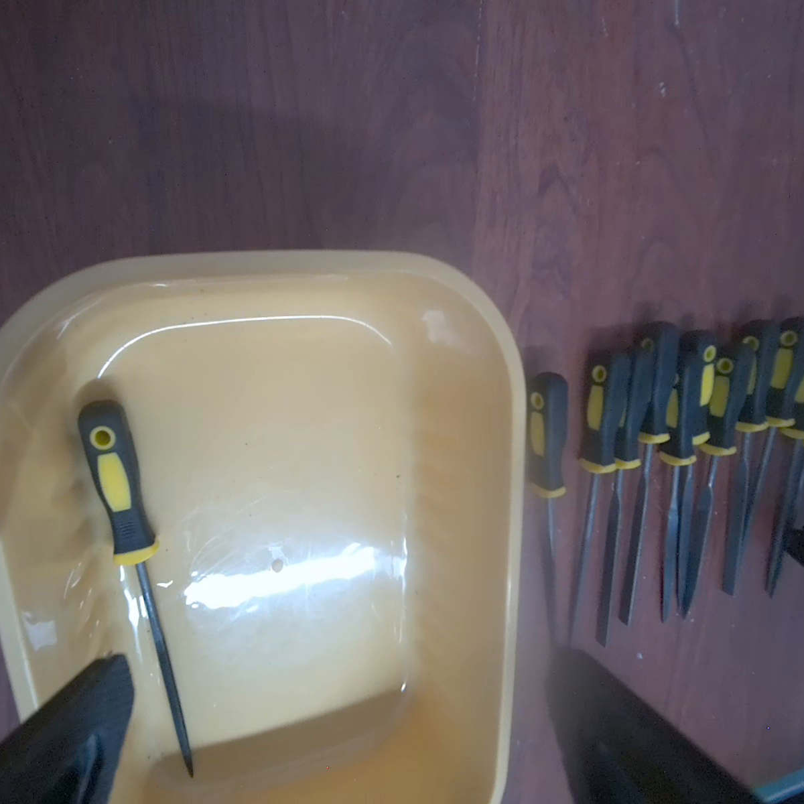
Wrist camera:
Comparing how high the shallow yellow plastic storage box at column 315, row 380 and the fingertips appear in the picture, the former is higher.
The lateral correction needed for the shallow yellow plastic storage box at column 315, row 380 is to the left.
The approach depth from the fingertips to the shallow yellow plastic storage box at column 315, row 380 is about 12.1 cm.
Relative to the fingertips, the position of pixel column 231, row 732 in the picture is lower.
